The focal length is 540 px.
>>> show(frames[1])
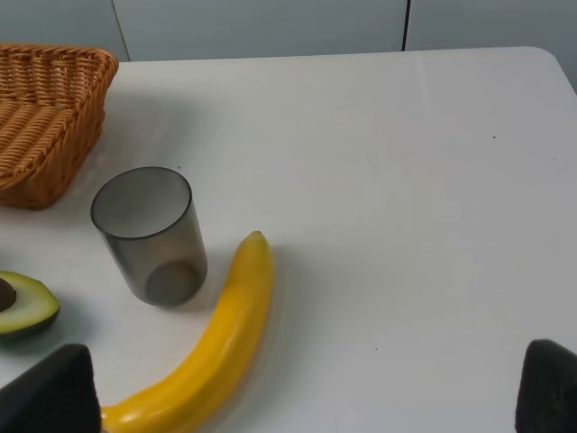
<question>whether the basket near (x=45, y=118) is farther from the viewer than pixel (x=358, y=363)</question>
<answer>yes</answer>
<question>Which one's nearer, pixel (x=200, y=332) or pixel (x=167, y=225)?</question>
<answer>pixel (x=167, y=225)</answer>
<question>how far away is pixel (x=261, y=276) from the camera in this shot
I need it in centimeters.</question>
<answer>~39.7 centimetres</answer>
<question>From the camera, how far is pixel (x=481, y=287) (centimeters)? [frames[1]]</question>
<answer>~42.1 centimetres</answer>
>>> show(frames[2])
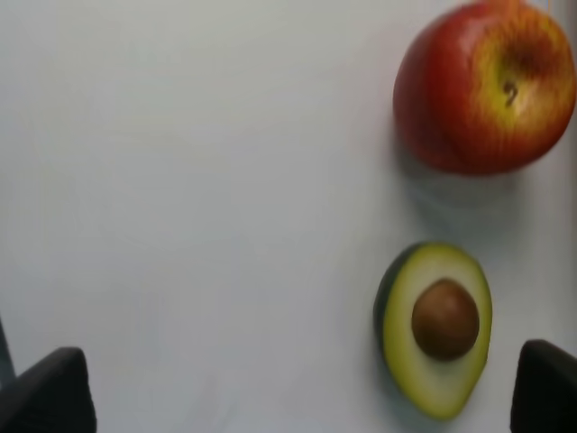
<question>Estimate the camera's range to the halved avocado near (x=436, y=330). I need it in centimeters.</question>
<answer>~23.9 centimetres</answer>
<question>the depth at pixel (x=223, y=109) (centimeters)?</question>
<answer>~27.9 centimetres</answer>
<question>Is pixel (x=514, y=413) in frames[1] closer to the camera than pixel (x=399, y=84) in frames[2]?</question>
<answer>no</answer>
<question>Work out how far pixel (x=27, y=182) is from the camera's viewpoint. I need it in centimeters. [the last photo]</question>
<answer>~26.7 centimetres</answer>
